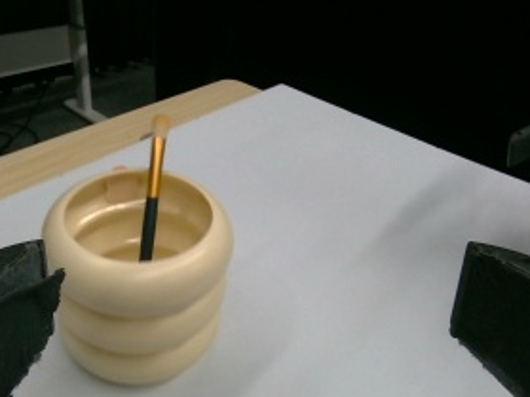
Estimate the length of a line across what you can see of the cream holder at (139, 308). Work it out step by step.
Physical size ≈ 12.9 cm
Opposite edges: (126, 169), (162, 381)
Size in the image = √((162 − 126)² + (381 − 169)²) = 215 px
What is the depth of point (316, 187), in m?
0.44
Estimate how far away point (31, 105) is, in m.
1.94
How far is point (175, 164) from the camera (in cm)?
44.7
